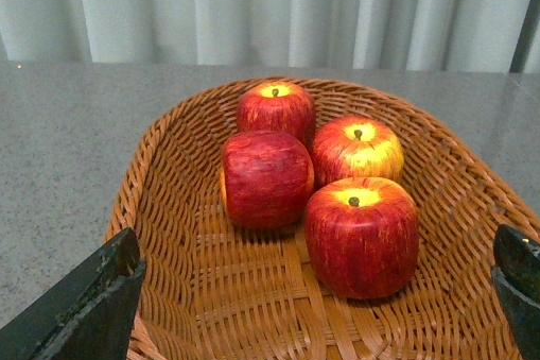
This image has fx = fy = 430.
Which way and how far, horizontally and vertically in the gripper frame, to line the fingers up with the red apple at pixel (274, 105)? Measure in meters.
0.005m left and 0.075m down
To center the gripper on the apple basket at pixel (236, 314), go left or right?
left
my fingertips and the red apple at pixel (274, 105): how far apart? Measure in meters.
0.244m
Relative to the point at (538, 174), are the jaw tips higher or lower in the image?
lower
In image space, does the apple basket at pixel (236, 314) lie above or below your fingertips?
below
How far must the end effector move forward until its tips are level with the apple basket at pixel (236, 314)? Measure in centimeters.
8.5cm
